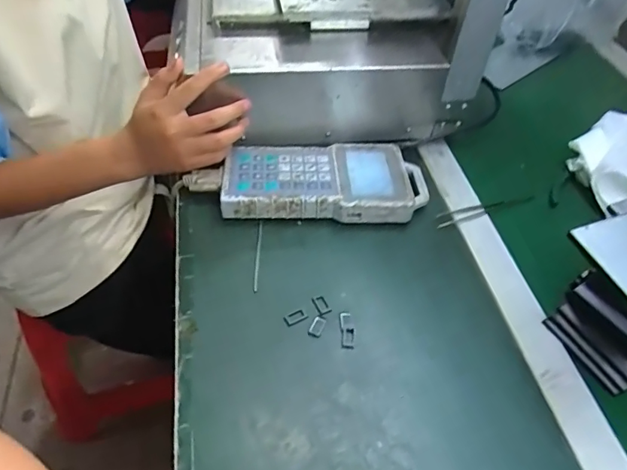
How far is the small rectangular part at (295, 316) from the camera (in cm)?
44.4
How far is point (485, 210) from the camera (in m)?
0.537
